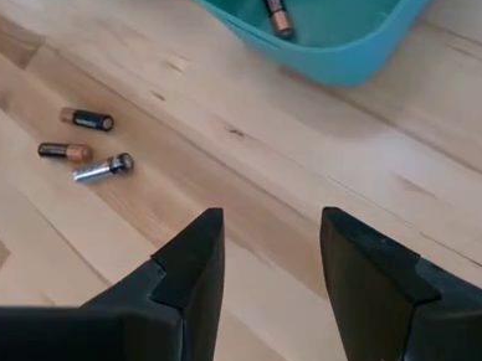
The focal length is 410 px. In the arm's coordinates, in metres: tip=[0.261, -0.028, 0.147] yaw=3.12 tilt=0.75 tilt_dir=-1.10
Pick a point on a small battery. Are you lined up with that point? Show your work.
Small battery: at (75, 153)
Where the gripper would land, going straight down: (352, 257)
Gap right in the picture: about -0.209 m
Gap up in the picture: about 0.085 m
Picture right, in the arm's axes = (cos(yaw), sin(yaw)) = (cos(3.12), sin(3.12)) = (-1.000, 0.022)
Picture up, in the arm's axes = (-sin(yaw), cos(yaw)) = (-0.022, -1.000)
Move = gap right * picture right + gap up * picture up = -0.209 * (-1.000, 0.022) + 0.085 * (-0.022, -1.000) = (0.207, -0.090) m
Goal = tip + move = (0.261, -0.028) + (0.207, -0.090) = (0.468, -0.118) m
Distance to move = sqrt(0.207^2 + (-0.090)^2) = 0.226 m
Lined up (within 0.02 m)? 0.226 >= 0.02, so no
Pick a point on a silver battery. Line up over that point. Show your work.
Silver battery: at (117, 165)
Where the gripper would land, going straight down: (352, 257)
Gap right in the picture: about -0.166 m
Gap up in the picture: about 0.070 m
Picture right, in the arm's axes = (cos(yaw), sin(yaw)) = (cos(3.12), sin(3.12)) = (-1.000, 0.022)
Picture up, in the arm's axes = (-sin(yaw), cos(yaw)) = (-0.022, -1.000)
Move = gap right * picture right + gap up * picture up = -0.166 * (-1.000, 0.022) + 0.070 * (-0.022, -1.000) = (0.164, -0.074) m
Goal = tip + move = (0.261, -0.028) + (0.164, -0.074) = (0.425, -0.102) m
Distance to move = sqrt(0.164^2 + (-0.074)^2) = 0.180 m
Lined up before the move (within 0.02 m)? 0.180 >= 0.02, so no
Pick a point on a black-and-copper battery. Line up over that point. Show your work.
Black-and-copper battery: at (92, 119)
Where the gripper would land, going straight down: (352, 257)
Gap right in the picture: about -0.194 m
Gap up in the picture: about 0.112 m
Picture right, in the arm's axes = (cos(yaw), sin(yaw)) = (cos(3.12), sin(3.12)) = (-1.000, 0.022)
Picture up, in the arm's axes = (-sin(yaw), cos(yaw)) = (-0.022, -1.000)
Move = gap right * picture right + gap up * picture up = -0.194 * (-1.000, 0.022) + 0.112 * (-0.022, -1.000) = (0.192, -0.116) m
Goal = tip + move = (0.261, -0.028) + (0.192, -0.116) = (0.453, -0.144) m
Distance to move = sqrt(0.192^2 + (-0.116)^2) = 0.224 m
Lined up before the move (within 0.02 m)? 0.224 >= 0.02, so no
